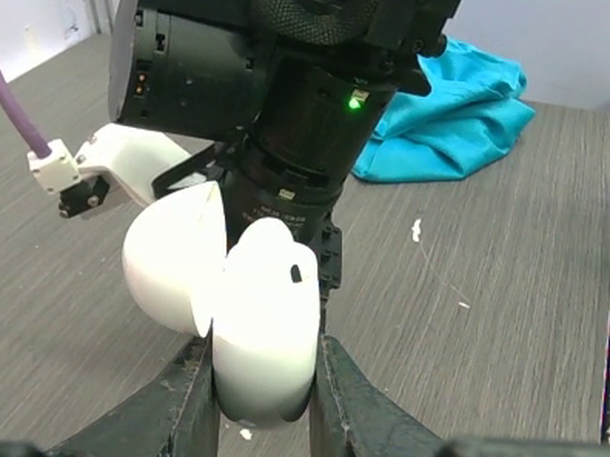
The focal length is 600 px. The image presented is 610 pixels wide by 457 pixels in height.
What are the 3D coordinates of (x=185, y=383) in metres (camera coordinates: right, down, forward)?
(-0.021, 0.027, 0.104)

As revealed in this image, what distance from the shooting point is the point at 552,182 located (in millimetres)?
564

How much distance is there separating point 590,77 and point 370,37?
1.930 feet

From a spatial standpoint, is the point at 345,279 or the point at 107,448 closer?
the point at 107,448

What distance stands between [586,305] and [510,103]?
0.237m

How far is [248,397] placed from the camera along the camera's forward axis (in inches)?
4.29

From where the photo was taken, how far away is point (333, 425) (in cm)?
8.8

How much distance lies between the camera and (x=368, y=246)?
1.610 feet

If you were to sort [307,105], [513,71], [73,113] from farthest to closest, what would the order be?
[73,113] > [513,71] > [307,105]

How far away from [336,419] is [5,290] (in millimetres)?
430

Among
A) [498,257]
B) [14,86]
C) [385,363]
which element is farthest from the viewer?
[14,86]

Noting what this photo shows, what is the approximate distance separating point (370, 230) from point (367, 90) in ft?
0.861

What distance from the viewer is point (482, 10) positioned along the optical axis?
714 mm

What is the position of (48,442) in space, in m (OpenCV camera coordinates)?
(-0.153, 0.128, 0.342)

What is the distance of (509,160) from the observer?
0.594 meters

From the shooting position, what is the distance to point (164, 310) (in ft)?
0.356

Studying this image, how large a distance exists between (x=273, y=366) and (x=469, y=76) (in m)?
0.571

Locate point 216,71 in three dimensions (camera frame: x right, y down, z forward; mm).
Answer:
(-34, -59, 231)

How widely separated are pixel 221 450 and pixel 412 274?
0.661ft

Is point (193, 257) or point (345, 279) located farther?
point (345, 279)

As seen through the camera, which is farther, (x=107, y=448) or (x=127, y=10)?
(x=127, y=10)

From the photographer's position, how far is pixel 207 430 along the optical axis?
0.359 ft

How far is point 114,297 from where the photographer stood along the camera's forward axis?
44.2 cm
